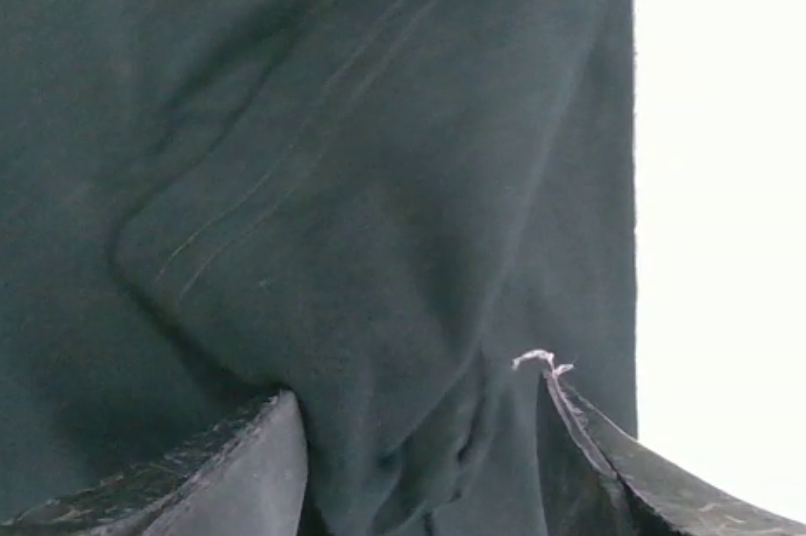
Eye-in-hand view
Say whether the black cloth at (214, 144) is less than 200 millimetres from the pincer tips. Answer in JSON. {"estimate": true}
